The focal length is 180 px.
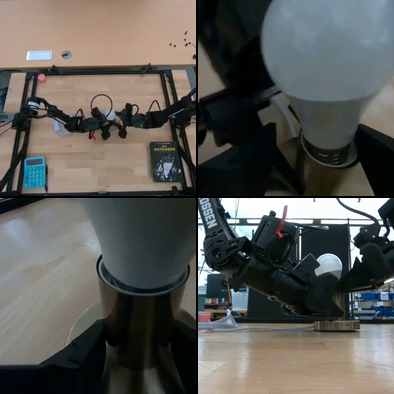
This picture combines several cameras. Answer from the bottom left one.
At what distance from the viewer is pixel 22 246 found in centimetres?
27.4

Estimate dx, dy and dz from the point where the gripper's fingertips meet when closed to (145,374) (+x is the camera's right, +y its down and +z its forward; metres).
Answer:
(0.005, 0.031, 0.004)

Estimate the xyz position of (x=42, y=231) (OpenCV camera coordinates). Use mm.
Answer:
(-91, -107, 310)

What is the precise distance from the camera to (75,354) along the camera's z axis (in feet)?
0.215

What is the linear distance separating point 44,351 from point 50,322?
0.091 ft

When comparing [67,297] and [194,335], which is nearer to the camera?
[194,335]

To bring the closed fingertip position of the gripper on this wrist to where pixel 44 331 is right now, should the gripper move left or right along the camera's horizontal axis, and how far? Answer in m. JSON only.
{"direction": "left", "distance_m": 0.071}

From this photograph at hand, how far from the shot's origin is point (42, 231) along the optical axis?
31.0 centimetres

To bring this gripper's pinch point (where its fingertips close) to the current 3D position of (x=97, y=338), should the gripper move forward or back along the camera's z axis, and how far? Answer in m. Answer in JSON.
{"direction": "back", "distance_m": 0.027}

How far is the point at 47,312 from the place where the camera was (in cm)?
17.4

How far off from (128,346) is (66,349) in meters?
0.037

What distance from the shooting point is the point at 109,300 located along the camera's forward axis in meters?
0.078

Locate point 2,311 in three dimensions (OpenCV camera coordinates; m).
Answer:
(-0.090, 0.015, 0.181)

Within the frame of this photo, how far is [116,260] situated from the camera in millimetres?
65

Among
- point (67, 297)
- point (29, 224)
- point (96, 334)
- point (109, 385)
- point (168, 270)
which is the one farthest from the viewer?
point (29, 224)

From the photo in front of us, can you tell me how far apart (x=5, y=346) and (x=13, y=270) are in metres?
0.106

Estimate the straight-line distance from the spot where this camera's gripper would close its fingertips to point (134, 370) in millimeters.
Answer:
30

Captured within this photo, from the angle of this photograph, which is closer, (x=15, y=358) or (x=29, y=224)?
(x=15, y=358)

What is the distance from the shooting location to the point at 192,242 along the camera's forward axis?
0.169ft

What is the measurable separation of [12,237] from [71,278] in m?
0.157

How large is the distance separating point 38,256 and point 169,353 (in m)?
0.207

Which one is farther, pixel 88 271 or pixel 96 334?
pixel 88 271

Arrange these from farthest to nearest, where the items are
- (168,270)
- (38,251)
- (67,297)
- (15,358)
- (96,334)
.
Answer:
(38,251) > (67,297) > (15,358) > (96,334) > (168,270)

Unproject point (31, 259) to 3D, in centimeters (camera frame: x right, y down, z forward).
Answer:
(-8.6, -4.8, 24.6)

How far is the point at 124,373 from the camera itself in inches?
4.44

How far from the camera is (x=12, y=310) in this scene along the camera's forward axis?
18.1 cm

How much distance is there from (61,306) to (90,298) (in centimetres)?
2.9
